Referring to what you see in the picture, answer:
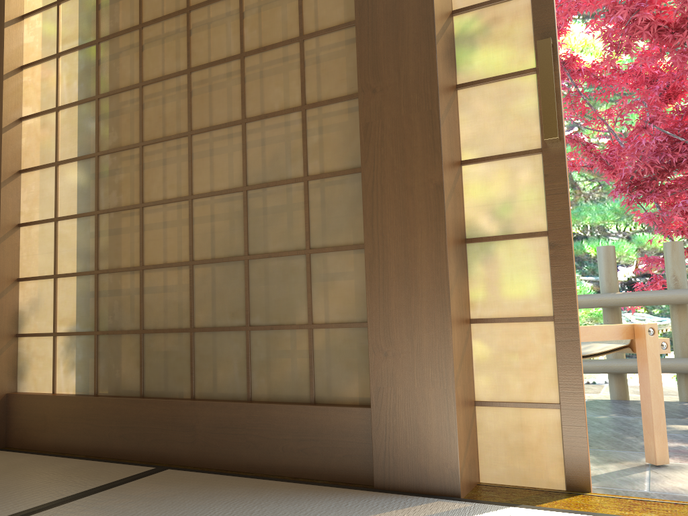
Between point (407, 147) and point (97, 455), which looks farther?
point (97, 455)

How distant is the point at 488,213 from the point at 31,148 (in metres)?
2.10

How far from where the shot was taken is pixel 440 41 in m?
1.79

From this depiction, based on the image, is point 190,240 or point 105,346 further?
point 105,346

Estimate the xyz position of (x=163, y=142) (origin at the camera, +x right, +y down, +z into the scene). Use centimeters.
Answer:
(-71, -45, 235)

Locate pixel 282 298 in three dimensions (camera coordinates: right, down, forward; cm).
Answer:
(-21, 14, 204)

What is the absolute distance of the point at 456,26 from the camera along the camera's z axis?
1936mm

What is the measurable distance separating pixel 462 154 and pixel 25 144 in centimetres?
205

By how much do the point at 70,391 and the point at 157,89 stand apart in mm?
1300

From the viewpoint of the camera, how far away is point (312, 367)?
6.43 feet

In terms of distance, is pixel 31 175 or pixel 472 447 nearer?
pixel 472 447

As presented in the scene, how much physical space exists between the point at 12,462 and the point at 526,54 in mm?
2315

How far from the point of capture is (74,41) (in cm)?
264

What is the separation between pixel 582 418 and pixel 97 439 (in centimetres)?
178

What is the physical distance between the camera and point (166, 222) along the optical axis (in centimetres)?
231

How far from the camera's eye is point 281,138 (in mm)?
2090

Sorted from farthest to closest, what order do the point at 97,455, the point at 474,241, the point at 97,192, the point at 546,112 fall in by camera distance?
the point at 97,192, the point at 97,455, the point at 474,241, the point at 546,112

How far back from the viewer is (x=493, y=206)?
1.84m

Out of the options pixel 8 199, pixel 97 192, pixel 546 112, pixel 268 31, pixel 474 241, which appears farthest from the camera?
pixel 8 199

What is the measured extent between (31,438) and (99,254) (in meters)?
0.83

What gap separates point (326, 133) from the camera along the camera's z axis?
2009 millimetres

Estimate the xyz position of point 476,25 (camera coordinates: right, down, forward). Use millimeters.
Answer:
(422, -745, 1906)

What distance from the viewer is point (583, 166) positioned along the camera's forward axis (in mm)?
5336
